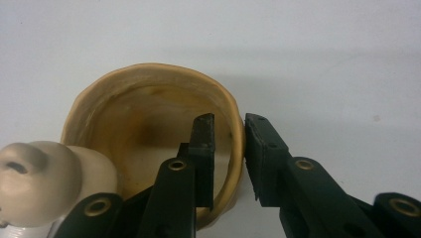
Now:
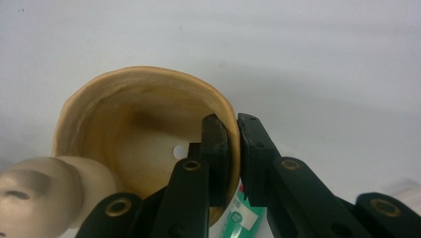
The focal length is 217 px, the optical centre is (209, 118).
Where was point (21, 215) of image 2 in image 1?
moved
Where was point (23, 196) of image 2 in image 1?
moved
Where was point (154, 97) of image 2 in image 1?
moved
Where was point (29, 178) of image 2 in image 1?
moved
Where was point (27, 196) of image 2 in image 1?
moved
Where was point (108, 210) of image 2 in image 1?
on the gripper
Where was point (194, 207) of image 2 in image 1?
on the gripper
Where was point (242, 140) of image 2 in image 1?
on the gripper
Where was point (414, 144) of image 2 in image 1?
hidden
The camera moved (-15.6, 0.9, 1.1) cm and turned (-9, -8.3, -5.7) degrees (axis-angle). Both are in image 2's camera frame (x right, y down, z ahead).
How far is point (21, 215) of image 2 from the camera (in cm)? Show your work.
Match in image 1: it moved, so can't triangulate
Depth ~ 7.5 cm
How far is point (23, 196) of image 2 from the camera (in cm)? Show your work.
Match in image 1: it moved, so can't triangulate
Depth ~ 7.6 cm
